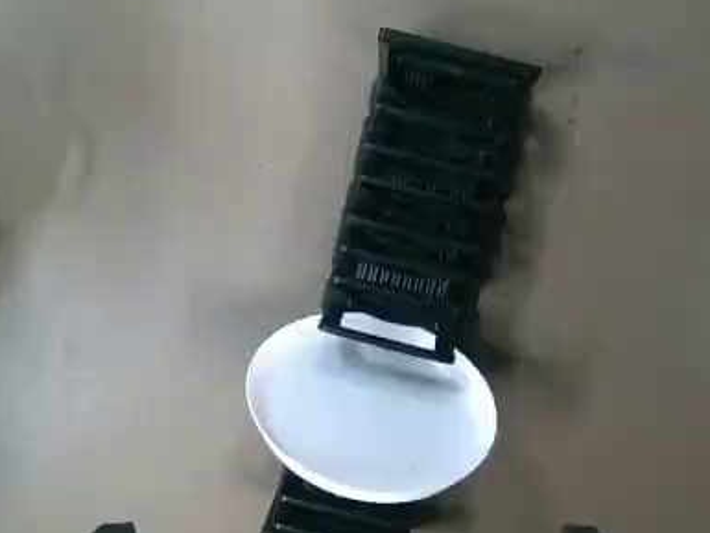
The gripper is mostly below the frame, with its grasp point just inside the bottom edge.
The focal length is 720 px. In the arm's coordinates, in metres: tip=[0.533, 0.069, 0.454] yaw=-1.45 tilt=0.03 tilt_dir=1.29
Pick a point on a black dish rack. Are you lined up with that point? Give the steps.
Black dish rack: at (437, 157)
Going straight down, the gripper lands at: (400, 296)
Error right in the picture ~ 0.030 m
Error up in the picture ~ 0.109 m
Picture right, in the arm's axes = (cos(yaw), sin(yaw)) = (cos(-1.45), sin(-1.45)) = (0.121, -0.993)
Picture up, in the arm's axes = (-sin(yaw), cos(yaw)) = (0.993, 0.121)
Move = error right * picture right + error up * picture up = 0.030 * (0.121, -0.993) + 0.109 * (0.993, 0.121) = (0.112, -0.017) m
Goal = tip + move = (0.533, 0.069) + (0.112, -0.017) = (0.645, 0.052) m
Distance to move = sqrt(0.112**2 + (-0.017)**2) = 0.113 m
Lined up (within 0.02 m)? 0.113 >= 0.02, so no
